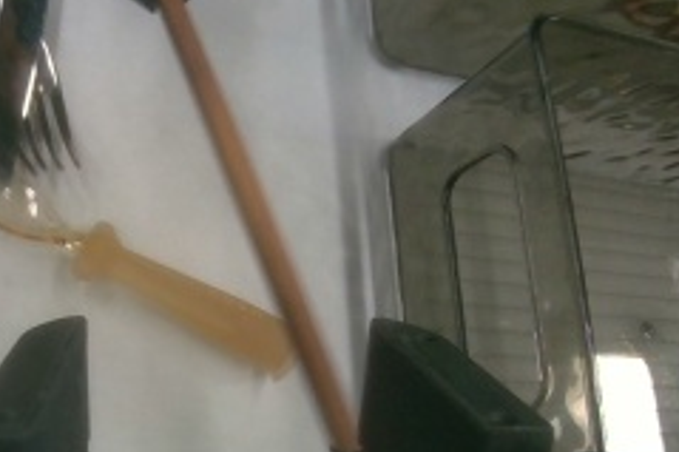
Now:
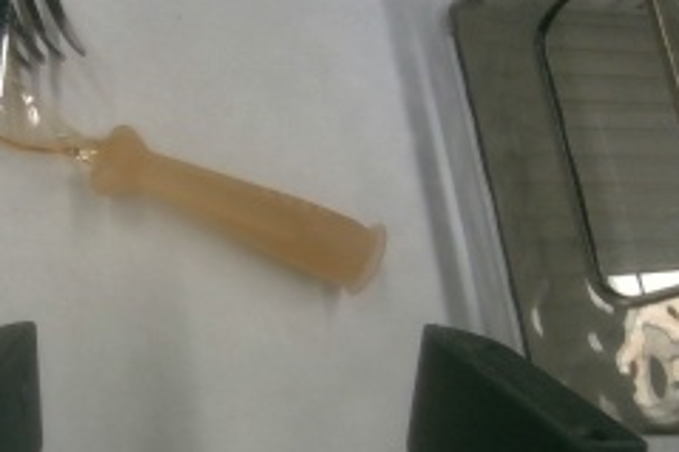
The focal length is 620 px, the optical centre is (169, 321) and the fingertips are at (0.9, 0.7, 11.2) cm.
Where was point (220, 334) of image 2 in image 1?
[164, 400]
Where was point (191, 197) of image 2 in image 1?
[152, 288]
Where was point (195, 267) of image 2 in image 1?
[149, 344]
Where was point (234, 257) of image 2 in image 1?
[182, 338]
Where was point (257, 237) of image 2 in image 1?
[202, 325]
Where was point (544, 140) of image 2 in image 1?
[441, 265]
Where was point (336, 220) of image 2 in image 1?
[267, 319]
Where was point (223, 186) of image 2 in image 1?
[178, 281]
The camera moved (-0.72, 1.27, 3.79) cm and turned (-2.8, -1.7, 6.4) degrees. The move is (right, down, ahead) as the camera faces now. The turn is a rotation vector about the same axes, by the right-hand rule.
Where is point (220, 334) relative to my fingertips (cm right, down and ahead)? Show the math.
In image 1: (164, 400)
Lens distortion: small
Corrected for the turn = (164, 400) rotated by (2.8, 1.7, -6.4) degrees = (189, 369)
Parallax in y = 369 - 334 = 35 px
Pixels from centre = 369 - 321 = 48 px
Depth = (focal length * move down - pixels from centre * move ahead) / parallax = (620 * 1.27 - 48 * 3.79) / 35 = (787.4 - 181.92) / 35 = 605.48 / 35 = 17.3 cm
Right of the camera = (x - centre x) * depth / focal length = (220 - 169) * 17.3 / 620 = 1.4 cm
Down from the camera = (y - centre y) * depth / focal length = (334 - 321) * 17.3 / 620 = 0.4 cm
From the fingertips = (right, down, depth) - fingertips = (1.4, 0.4, 17.3) - (0.9, 0.7, 11.2) = (0.5, -0.3, 6.1) cm
Would the fingertips close on that exact spot? no
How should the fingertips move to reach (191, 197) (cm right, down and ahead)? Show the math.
In image 1: (152, 288)
Lens distortion: small
Corrected for the turn = (152, 288) rotated by (2.8, 1.7, -6.4) degrees = (165, 259)
Parallax in y = 259 - 197 = 62 px
Pixels from centre = 259 - 321 = -62 px
Depth = (focal length * move down - pixels from centre * move ahead) / parallax = (620 * 1.27 - (-62) * 3.79) / 62 = (787.4 - (-234.98)) / 62 = 1022.38 / 62 = 16.5 cm
Right of the camera = (x - centre x) * depth / focal length = (191 - 169) * 16.5 / 620 = 0.6 cm
Down from the camera = (y - centre y) * depth / focal length = (197 - 321) * 16.5 / 620 = -3.3 cm
From the fingertips = (right, down, depth) - fingertips = (0.6, -3.3, 16.5) - (0.9, 0.7, 11.2) = (-0.3, -4.0, 5.3) cm
Would the fingertips close on that exact spot? no
